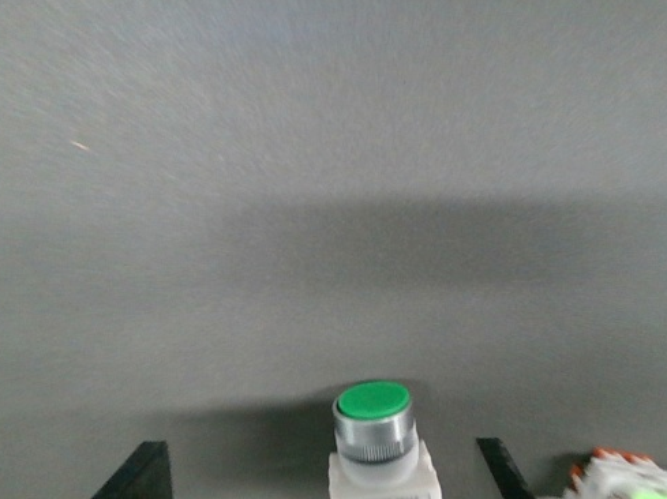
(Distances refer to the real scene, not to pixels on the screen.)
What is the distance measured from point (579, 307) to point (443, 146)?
7.6 cm

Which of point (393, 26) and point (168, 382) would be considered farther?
point (168, 382)

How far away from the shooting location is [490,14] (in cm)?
16.7

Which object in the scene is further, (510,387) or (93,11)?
(510,387)

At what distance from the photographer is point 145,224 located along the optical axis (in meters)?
0.176

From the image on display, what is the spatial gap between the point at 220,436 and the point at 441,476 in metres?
0.085

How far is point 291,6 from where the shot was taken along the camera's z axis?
0.542ft

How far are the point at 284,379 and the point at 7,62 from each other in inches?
5.24

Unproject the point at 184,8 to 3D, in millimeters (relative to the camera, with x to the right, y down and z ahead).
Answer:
(-45, -73, 165)

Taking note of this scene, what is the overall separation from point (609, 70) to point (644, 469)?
0.468 feet

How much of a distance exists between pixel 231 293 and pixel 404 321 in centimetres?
6.1

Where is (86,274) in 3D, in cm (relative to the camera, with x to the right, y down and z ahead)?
(-8.2, 0.9, 17.9)

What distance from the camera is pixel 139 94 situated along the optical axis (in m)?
0.169

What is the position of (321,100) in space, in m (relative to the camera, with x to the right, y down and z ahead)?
(-0.004, -0.047, 0.170)

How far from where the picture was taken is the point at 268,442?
192 millimetres

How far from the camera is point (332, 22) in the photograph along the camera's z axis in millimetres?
166

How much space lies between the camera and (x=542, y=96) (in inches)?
6.75

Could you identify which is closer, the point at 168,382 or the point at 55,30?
the point at 55,30

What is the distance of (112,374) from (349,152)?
11.2 centimetres

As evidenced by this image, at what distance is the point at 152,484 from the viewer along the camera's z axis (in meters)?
0.139

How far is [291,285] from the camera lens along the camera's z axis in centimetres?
18.1
